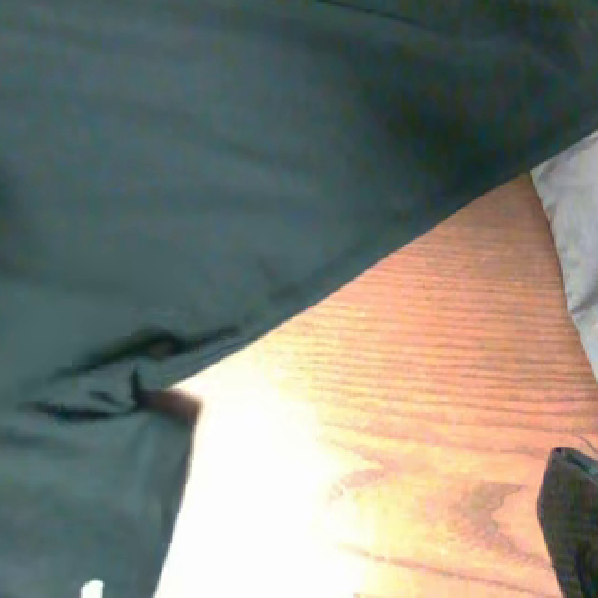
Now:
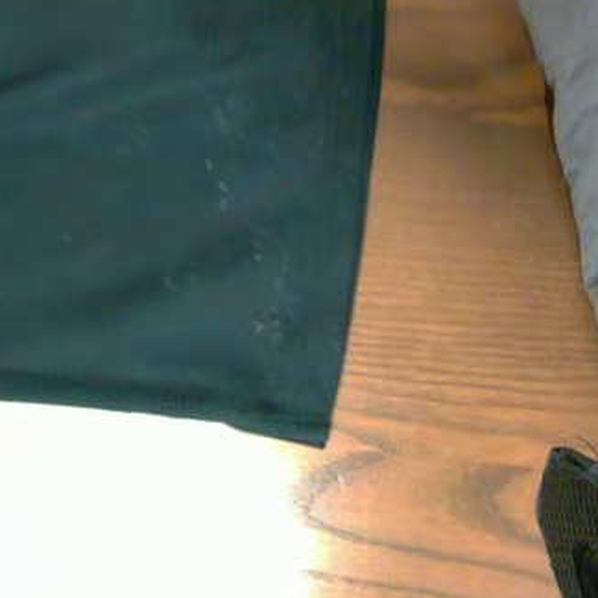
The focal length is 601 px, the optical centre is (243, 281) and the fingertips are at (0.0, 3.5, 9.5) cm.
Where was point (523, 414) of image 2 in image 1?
[517, 433]
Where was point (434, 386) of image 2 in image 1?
[433, 406]
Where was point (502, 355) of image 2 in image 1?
[495, 377]
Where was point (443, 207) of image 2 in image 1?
[436, 241]
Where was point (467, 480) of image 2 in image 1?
[467, 497]
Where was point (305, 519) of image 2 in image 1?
[311, 533]
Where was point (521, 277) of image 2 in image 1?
[510, 304]
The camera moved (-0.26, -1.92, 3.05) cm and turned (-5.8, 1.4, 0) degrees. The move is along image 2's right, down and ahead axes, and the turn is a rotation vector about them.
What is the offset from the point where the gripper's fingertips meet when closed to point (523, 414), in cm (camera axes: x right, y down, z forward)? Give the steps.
Match in image 1: (517, 433)
Lens distortion: small
With the camera's turn undone = (517, 433) rotated by (5.8, -1.4, 0) degrees = (494, 368)
Disparity in y = 368 - 414 = -46 px
Pixels from centre = 368 - 281 = 87 px
Depth = (focal length × move down - pixels from centre × move ahead) / disparity = (601 × (-1.92) - 87 × 3.05) / (-46) = (-1153.92 - 265.35) / (-46) = -1419.27 / (-46) = 30.9 cm
Right of the camera = (x - centre x) × depth / focal length = (523 - 243) × 30.9 / 601 = 14.4 cm
Down from the camera = (y - centre y) × depth / focal length = (414 - 281) × 30.9 / 601 = 6.8 cm
Offset = (right, down, depth) - fingertips = (14.4, 6.8, 30.9) - (0.0, 3.5, 9.5) = (14.4, 3.3, 21.4) cm
Would the fingertips close on that exact spot? no
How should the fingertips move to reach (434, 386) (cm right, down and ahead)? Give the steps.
Match in image 1: (433, 406)
Lens distortion: small
With the camera's turn undone = (433, 406) rotated by (5.8, -1.4, 0) degrees = (414, 343)
Disparity in y = 343 - 386 = -43 px
Pixels from centre = 343 - 281 = 62 px
Depth = (focal length × move down - pixels from centre × move ahead) / disparity = (601 × (-1.92) - 62 × 3.05) / (-43) = (-1153.92 - 189.1) / (-43) = -1343.02 / (-43) = 31.2 cm
Right of the camera = (x - centre x) × depth / focal length = (434 - 243) × 31.2 / 601 = 9.9 cm
Down from the camera = (y - centre y) × depth / focal length = (386 - 281) × 31.2 / 601 = 5.5 cm
Offset = (right, down, depth) - fingertips = (9.9, 5.5, 31.2) - (0.0, 3.5, 9.5) = (9.9, 2.0, 21.7) cm
Would the fingertips close on that exact spot? no
